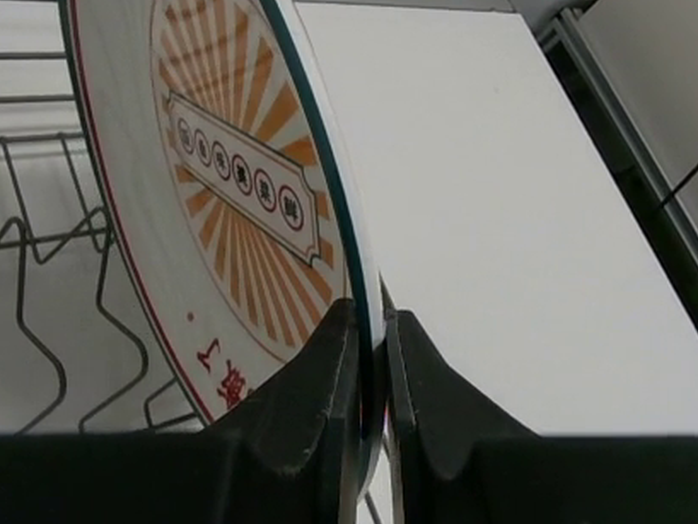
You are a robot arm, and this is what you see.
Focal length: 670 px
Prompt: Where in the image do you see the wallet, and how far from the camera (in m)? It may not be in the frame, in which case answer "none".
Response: none

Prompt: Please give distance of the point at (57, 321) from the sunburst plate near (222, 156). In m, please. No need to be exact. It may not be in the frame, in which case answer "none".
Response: I'd say 0.21 metres.

